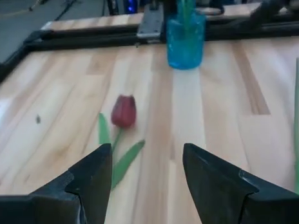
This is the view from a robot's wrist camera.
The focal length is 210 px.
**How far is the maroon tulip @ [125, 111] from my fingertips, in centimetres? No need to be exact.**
17 centimetres.

